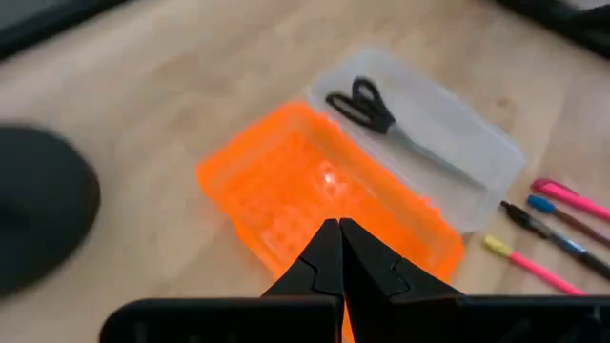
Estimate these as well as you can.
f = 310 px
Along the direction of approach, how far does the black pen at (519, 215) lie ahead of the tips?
19 cm.

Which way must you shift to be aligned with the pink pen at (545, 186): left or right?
Right.

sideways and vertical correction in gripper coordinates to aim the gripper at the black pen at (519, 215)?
Right 21 cm; down 9 cm.

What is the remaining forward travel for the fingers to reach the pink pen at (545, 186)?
23 cm.

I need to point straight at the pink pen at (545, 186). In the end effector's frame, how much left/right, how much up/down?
Right 26 cm; down 8 cm.

